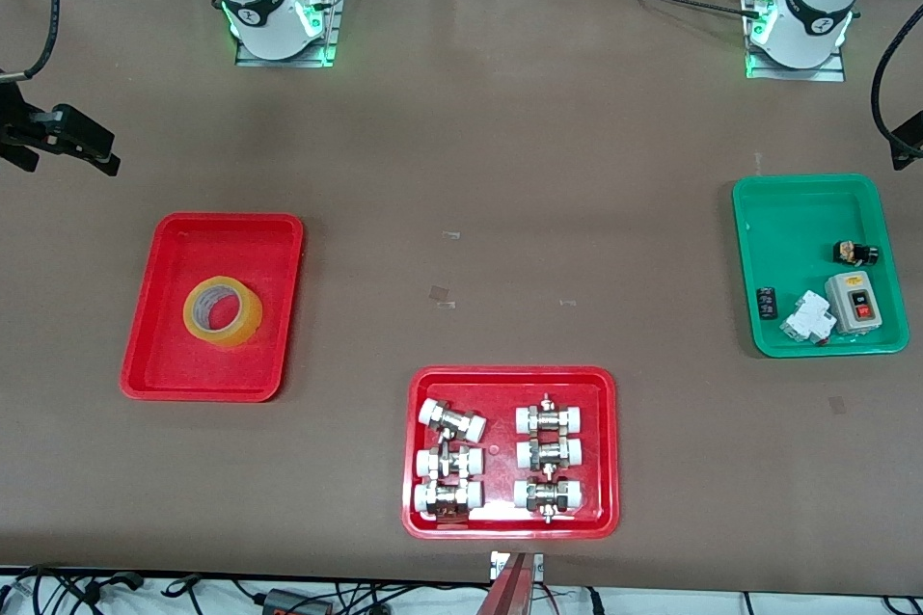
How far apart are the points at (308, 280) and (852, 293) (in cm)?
93.8
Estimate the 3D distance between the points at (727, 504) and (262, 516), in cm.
73.3
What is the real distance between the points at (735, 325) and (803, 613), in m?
0.452
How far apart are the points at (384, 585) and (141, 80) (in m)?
1.074
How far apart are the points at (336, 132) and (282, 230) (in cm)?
22.6
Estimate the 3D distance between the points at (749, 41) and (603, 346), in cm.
71.0
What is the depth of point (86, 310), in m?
1.102
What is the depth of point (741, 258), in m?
1.122
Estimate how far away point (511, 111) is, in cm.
122.7
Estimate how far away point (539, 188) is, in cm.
118.0
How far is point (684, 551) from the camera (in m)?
0.975
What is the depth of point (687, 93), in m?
1.243
